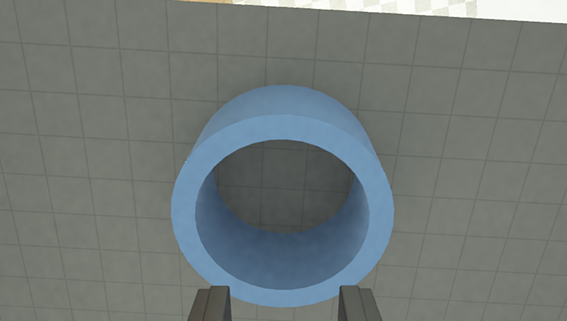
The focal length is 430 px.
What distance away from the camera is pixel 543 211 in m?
0.238

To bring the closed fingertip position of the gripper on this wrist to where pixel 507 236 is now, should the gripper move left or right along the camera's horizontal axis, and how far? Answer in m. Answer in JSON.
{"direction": "right", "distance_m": 0.127}

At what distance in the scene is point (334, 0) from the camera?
0.803m

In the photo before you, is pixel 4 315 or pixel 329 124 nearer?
pixel 329 124

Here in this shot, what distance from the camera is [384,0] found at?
80.2 cm

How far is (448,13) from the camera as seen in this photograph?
31.84 inches

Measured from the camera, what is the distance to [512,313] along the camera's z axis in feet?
0.877

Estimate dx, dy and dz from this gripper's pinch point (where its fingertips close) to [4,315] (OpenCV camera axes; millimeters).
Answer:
(-179, 50, 140)

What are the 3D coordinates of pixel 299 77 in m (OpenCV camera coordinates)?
(0.008, -0.040, 0.211)

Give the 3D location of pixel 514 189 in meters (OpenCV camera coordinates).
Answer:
(0.125, 0.016, 0.233)

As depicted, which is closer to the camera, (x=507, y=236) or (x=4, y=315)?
(x=507, y=236)

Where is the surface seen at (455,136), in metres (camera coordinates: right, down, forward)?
(0.089, -0.012, 0.221)

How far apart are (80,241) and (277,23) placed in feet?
0.554

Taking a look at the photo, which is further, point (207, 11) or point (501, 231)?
point (501, 231)

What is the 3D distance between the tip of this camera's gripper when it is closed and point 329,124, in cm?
7.4

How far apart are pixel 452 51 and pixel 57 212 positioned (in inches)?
8.93

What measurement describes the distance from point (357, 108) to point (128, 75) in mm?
114

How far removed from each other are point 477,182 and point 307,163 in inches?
3.62

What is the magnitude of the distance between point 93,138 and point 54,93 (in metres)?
0.028

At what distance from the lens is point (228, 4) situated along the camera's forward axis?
0.648 feet

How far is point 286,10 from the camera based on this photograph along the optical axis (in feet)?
0.650

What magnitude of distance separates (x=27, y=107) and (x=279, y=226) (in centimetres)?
14.6

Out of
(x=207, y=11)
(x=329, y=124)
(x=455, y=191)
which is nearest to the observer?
(x=329, y=124)

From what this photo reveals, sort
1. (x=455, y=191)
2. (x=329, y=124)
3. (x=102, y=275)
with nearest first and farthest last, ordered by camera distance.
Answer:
(x=329, y=124) → (x=455, y=191) → (x=102, y=275)

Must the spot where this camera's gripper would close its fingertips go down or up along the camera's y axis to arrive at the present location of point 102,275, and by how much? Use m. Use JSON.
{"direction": "down", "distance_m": 0.020}

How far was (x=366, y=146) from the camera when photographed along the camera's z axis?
7.03 inches

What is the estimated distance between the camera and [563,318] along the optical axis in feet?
0.880
